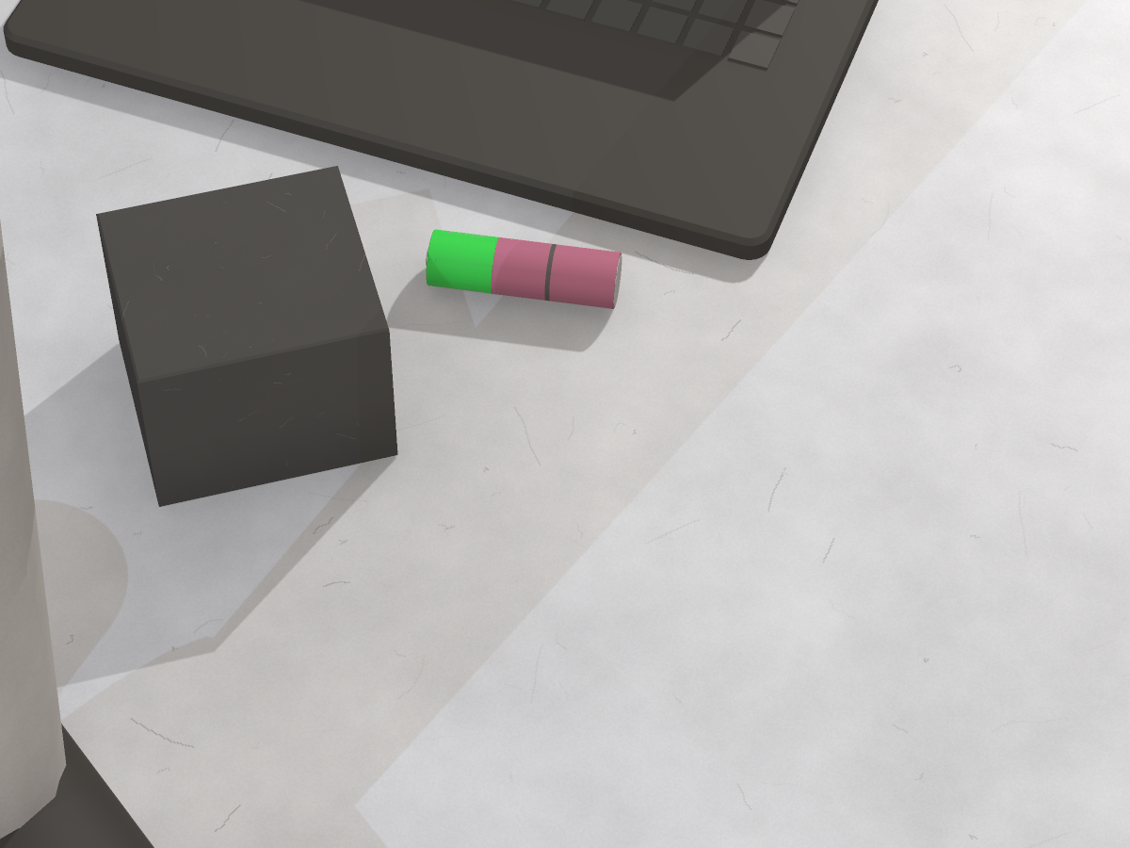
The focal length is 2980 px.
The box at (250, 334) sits 1000 mm from the camera.
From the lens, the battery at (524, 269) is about 1088 mm away.
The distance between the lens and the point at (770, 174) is 1125 mm.
